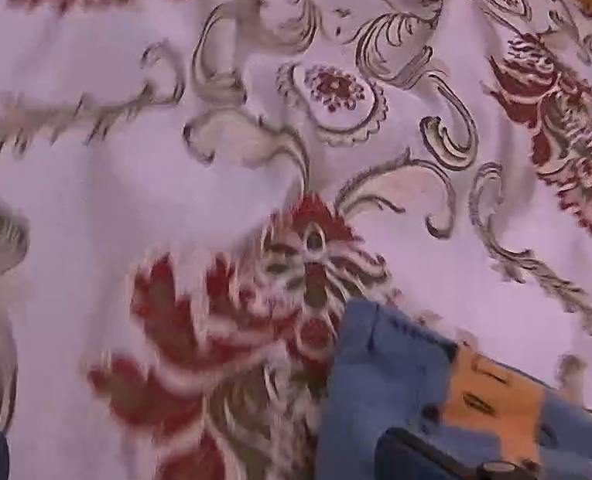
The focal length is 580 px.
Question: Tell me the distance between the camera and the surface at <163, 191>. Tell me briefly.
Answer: Estimated at 23.5 centimeters.

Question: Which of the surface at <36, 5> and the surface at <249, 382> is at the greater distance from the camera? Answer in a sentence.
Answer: That would be the surface at <36, 5>.

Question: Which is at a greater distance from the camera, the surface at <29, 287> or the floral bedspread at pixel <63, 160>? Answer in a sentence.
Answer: I think the floral bedspread at pixel <63, 160>.

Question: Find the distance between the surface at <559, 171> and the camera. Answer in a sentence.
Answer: I'd say 36.2 centimeters.

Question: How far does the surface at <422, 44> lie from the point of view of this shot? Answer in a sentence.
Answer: The depth is 38.5 centimeters.

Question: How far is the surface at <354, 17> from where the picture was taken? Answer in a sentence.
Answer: The depth is 39.4 centimeters.

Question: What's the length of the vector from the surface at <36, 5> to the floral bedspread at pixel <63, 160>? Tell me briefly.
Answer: Estimated: 9.8 centimeters.

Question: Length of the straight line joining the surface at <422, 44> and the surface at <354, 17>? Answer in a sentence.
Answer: My estimate is 5.2 centimeters.

